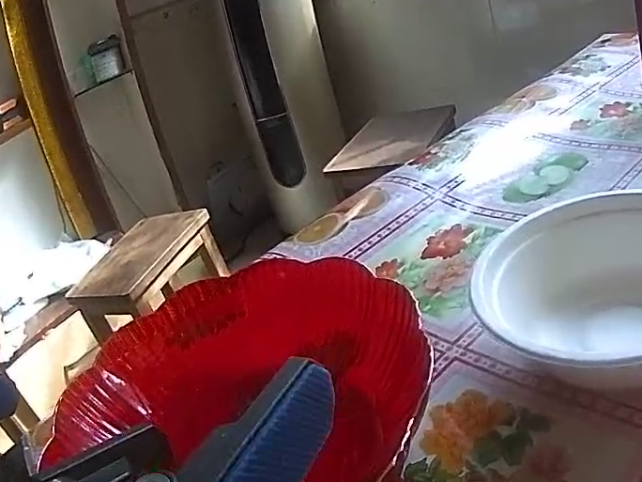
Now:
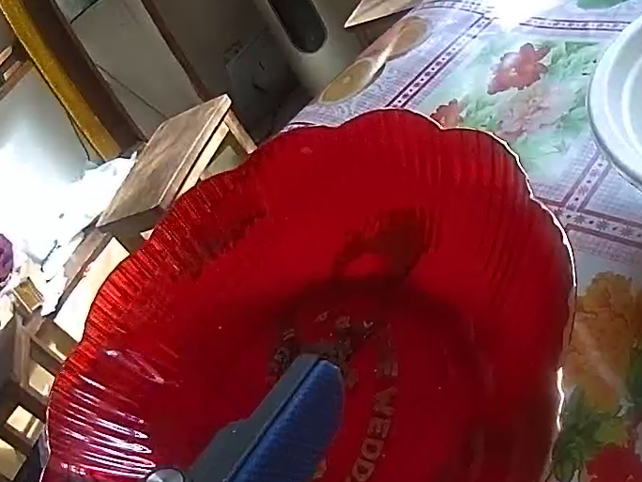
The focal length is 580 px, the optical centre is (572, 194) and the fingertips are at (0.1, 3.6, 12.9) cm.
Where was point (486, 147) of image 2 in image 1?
[401, 297]
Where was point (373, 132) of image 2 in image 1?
[331, 272]
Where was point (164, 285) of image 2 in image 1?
[161, 346]
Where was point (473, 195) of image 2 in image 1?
[389, 329]
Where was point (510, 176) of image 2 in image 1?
[412, 319]
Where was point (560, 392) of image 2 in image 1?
[424, 458]
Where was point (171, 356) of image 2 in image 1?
[158, 399]
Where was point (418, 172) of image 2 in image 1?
[357, 307]
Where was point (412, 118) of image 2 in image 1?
[359, 268]
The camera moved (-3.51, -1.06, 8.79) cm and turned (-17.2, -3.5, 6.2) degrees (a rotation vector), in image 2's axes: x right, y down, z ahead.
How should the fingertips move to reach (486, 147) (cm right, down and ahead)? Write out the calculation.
Same point in image 1: (401, 297)
Lens distortion: too large to triangulate
Depth ≈ 16.5 cm
Right of the camera = (x - centre x) * depth / focal length = (486 - 572) * 16.5 / 580 = -2.4 cm
Down from the camera = (y - centre y) * depth / focal length = (147 - 194) * 16.5 / 580 = -1.3 cm
Offset = (right, down, depth) - fingertips = (-2.4, -1.3, 16.5) - (0.1, 3.6, 12.9) = (-2.5, -4.9, 3.6) cm
Would the fingertips close on that exact spot? no
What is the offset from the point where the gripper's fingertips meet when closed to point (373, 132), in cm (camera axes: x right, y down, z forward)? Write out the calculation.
Same point in image 1: (331, 272)
Lens distortion: too large to triangulate
Depth ≈ 19.6 cm
Right of the camera ≈ -7.1 cm
Down from the camera ≈ -2.2 cm
Offset = (right, down, depth) - fingertips = (-7.1, -2.2, 19.6) - (0.1, 3.6, 12.9) = (-7.2, -5.8, 6.7) cm
Would the fingertips close on that exact spot? no
